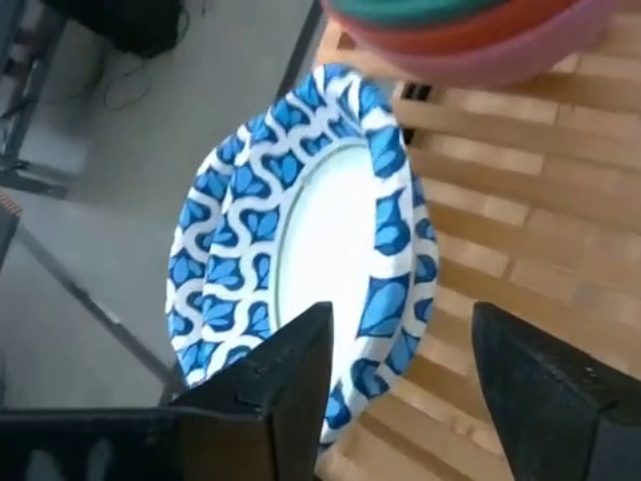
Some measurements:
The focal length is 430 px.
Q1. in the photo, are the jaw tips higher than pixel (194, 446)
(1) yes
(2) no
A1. (1)

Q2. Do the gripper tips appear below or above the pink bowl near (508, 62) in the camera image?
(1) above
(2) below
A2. (2)

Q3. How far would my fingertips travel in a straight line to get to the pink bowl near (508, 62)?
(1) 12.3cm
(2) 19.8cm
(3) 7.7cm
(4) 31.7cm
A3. (1)

